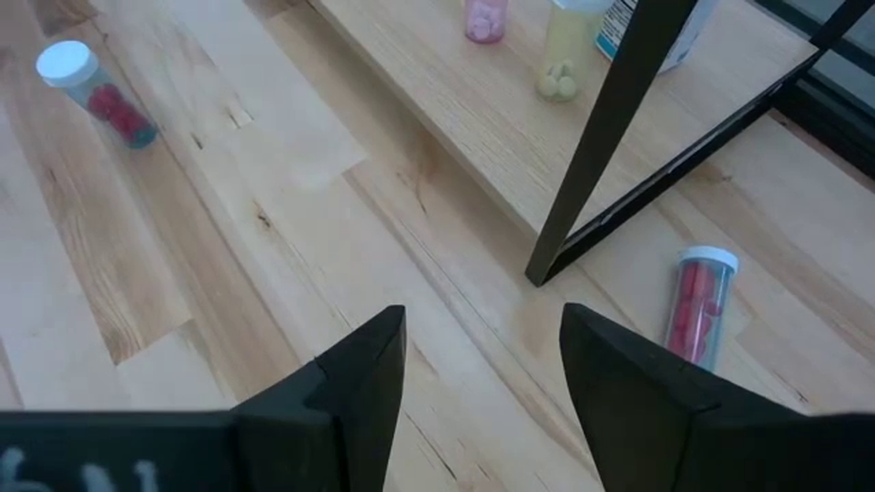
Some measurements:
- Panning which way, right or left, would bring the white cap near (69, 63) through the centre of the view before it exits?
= left
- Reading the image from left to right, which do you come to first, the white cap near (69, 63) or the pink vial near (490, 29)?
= the white cap
